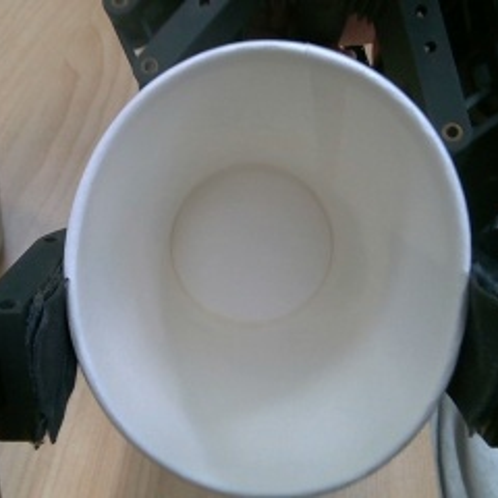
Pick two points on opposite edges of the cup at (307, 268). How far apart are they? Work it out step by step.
True size ≈ 7.2 cm
Opposite edges: (65, 268), (467, 268)
Apparent size = 467 - 65 = 402 px
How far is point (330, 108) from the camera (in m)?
0.09
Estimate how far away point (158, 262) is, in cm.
13.2
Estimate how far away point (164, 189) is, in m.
0.12
